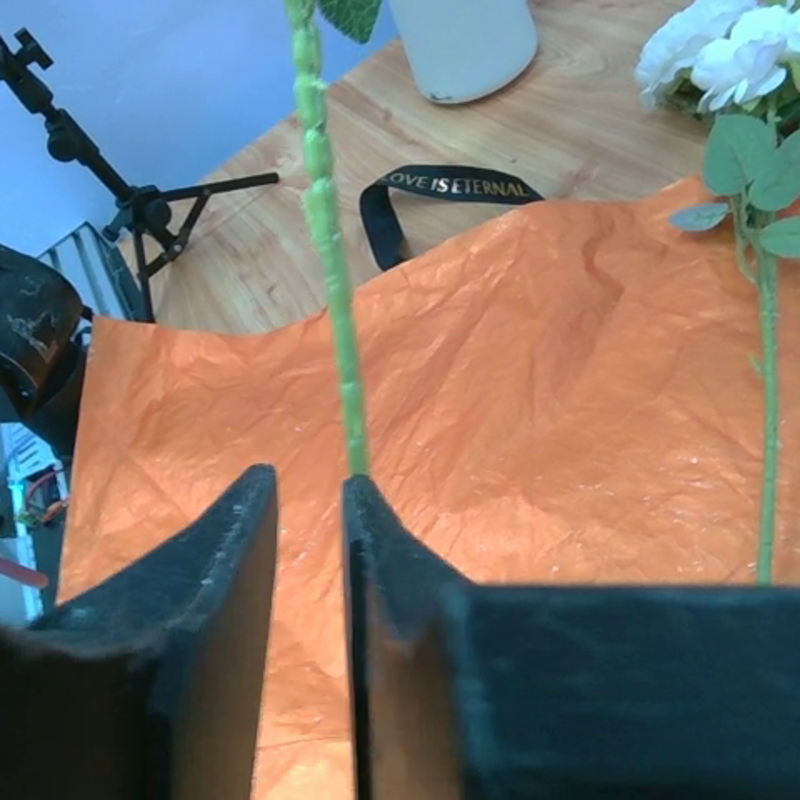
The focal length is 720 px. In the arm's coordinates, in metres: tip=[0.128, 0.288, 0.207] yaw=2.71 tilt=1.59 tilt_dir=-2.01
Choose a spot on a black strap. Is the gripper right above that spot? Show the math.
Black strap: pixel (464, 184)
Spot straight below the gripper: (525, 730)
Offset right in the image ≈ 0.021 m (measured in the arm's xy plane; from this camera angle, the point appears left of the landing spot)
Offset up in the image ≈ 0.348 m
Image right, in the arm's axes = (cos(yaw), sin(yaw)) = (cos(2.71), sin(2.71)) = (-0.908, 0.418)
Image up, in the arm's axes = (-sin(yaw), cos(yaw)) = (-0.418, -0.908)
Move = offset right * image right + offset up * image up = 0.021 * (-0.908, 0.418) + 0.348 * (-0.418, -0.908) = (-0.165, -0.307) m
Target = tip + move = (0.128, 0.288) + (-0.165, -0.307) = (-0.037, -0.019) m
Distance to move = sqrt((-0.165)^2 + (-0.307)^2) = 0.349 m
Lined up (within 0.02 m)? 0.349 >= 0.02, so no
